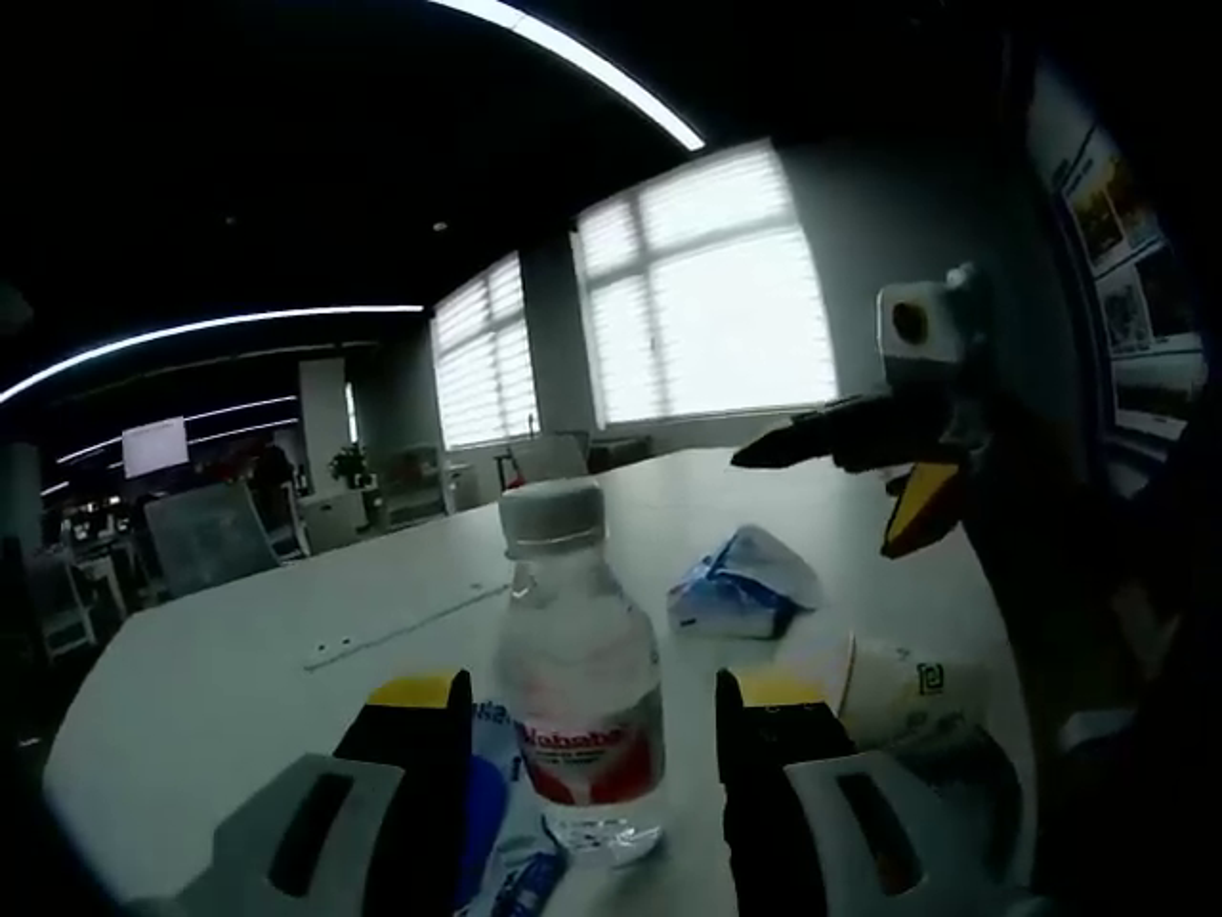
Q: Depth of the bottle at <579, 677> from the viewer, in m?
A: About 0.106 m.
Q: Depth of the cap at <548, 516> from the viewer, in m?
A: About 0.108 m.
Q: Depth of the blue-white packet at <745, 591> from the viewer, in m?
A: About 0.323 m.
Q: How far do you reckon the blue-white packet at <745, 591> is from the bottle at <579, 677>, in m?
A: About 0.254 m.
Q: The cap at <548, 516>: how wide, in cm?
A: About 1.9 cm.
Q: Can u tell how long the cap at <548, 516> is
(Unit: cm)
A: About 2.9 cm.
